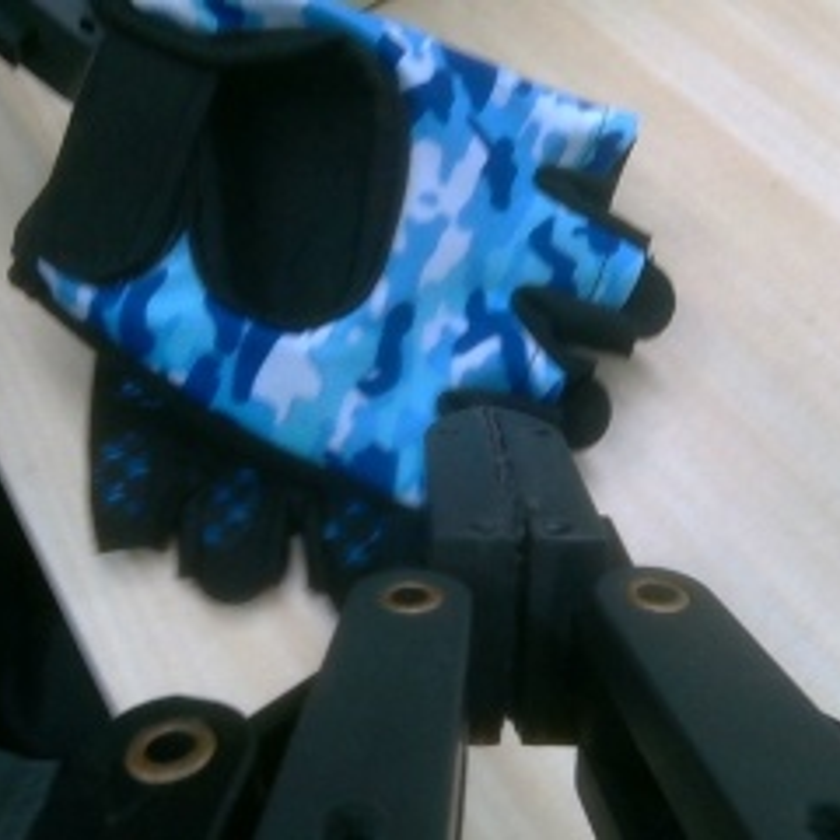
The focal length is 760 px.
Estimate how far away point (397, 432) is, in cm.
13.9
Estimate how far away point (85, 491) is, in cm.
16.3
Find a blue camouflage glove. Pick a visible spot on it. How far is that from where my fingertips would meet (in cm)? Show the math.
Where the fingertips would meet: pixel (474, 478), depth ≈ 11.2 cm
Blue camouflage glove: pixel (327, 236), depth ≈ 13.9 cm
Ahead = object depth − fingertip depth = 13.9 − 11.2 = 2.7 cm
Right of the fingertips ≈ -2.5 cm
Down from the fingertips ≈ -4.2 cm
Straight-line distance = √(ahead² + right² + down²) = √(2.7² + (-2.5)² + (-4.2)²) = 5.6 cm
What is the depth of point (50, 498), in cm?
16.3
